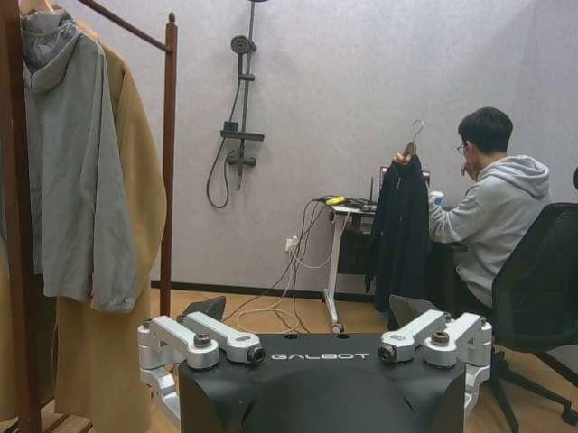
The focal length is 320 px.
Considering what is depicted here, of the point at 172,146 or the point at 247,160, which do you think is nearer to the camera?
the point at 172,146

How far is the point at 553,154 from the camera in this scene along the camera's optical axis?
6.191 ft

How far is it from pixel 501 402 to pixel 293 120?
1.877 metres

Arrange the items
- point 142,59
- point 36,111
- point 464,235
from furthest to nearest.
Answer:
point 142,59
point 464,235
point 36,111

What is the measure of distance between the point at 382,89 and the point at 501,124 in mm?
973

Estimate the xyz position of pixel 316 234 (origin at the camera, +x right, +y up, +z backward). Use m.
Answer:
(0.261, -0.119, -2.287)

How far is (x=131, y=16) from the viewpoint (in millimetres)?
1987

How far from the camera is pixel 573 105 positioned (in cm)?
180.3

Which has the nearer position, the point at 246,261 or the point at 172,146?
the point at 172,146

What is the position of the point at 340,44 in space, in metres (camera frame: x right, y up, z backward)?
(0.396, 1.157, -2.083)

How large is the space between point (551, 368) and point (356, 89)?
2.037 m

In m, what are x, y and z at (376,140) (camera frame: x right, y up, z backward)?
(0.668, 0.546, -2.201)

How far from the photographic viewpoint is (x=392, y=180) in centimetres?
140.5

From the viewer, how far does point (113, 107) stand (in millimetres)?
797

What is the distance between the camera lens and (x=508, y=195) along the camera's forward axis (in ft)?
4.023

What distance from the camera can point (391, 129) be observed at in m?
2.192

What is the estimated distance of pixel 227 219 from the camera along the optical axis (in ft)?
7.379

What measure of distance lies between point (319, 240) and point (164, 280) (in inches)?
45.10

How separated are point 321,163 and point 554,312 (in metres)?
1.471

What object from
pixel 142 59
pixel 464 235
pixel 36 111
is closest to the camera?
pixel 36 111

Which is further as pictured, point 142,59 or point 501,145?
point 142,59

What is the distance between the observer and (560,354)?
1747 mm

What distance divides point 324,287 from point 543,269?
136.4 centimetres
